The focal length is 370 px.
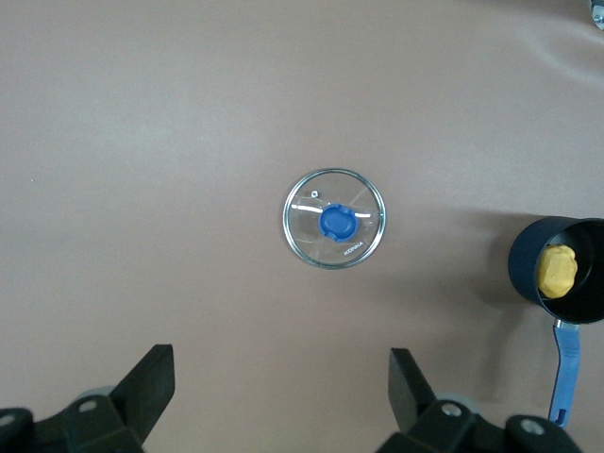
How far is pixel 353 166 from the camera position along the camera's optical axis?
0.615 metres

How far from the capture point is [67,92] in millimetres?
582

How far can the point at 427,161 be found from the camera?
617mm

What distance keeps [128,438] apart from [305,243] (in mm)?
546

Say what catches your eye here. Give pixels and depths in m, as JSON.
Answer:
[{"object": "lid", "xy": [335, 218], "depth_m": 0.577}, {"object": "pot", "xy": [521, 270], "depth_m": 0.605}, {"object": "potato", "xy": [557, 270], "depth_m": 0.599}]

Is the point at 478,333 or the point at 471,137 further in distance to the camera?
the point at 478,333

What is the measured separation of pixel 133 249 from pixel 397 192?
1.514ft

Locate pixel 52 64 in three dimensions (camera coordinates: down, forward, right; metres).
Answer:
(-0.263, 0.575, -0.401)

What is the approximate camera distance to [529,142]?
617mm

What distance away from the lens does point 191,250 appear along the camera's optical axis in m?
0.627

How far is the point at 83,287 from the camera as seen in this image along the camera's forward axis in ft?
2.067

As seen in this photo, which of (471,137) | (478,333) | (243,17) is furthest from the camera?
(478,333)

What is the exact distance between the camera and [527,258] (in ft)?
1.927

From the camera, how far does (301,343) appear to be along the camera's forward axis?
65.8 cm

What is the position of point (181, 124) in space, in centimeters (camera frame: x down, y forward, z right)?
(-17.4, 59.5, -20.1)

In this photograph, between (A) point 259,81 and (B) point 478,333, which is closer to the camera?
(A) point 259,81

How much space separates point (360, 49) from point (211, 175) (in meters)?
0.317

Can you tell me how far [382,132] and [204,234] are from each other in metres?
0.346
